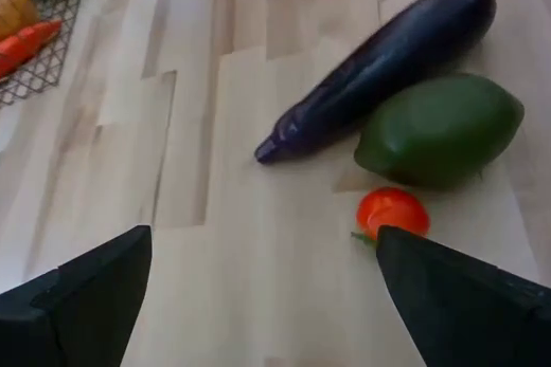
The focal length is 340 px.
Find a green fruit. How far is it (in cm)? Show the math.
Position in the image: (440, 129)
Edges: (412, 184), (468, 74)
Apparent size = √((468 − 412)² + (184 − 74)²) = 123 px
Actual size ≈ 5.7 cm
Depth = focal length × actual size ÷ apparent size = 340 × 5.7 ÷ 123 = 15.8 cm
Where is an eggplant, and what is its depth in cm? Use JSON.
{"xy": [416, 46], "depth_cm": 19.0}
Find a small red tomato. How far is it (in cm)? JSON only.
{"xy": [391, 207], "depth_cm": 16.5}
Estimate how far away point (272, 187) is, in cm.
22.9
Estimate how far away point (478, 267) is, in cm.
7.5
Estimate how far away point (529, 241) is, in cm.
16.1
